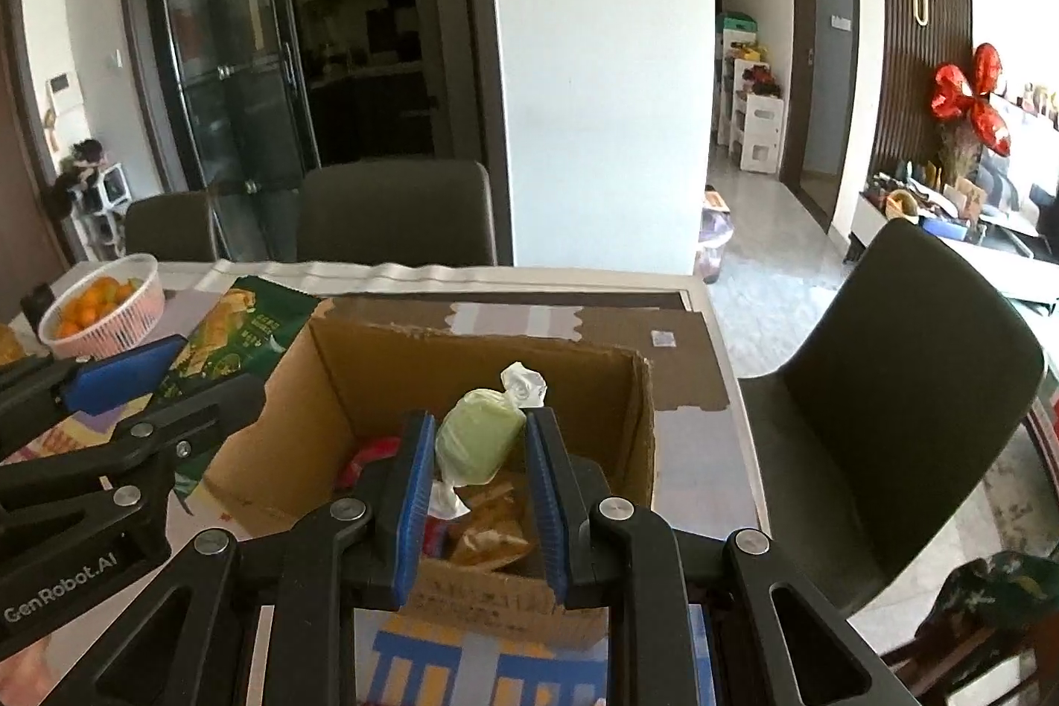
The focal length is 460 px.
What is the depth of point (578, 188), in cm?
131.2
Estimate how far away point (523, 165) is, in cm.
130.7
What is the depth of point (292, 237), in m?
1.85
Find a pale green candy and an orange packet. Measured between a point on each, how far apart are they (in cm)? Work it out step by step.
Pale green candy: pixel (477, 441), depth ≈ 11.3 cm
Orange packet: pixel (485, 531), depth ≈ 28.3 cm
Difference in the image plane ≈ 12.1 cm
Depth difference = 28.3 − 11.3 = 17.0 cm
Distance = √(difference in the image plane² + depth difference²) = √(12.1² + 17.0²) = 20.9 cm
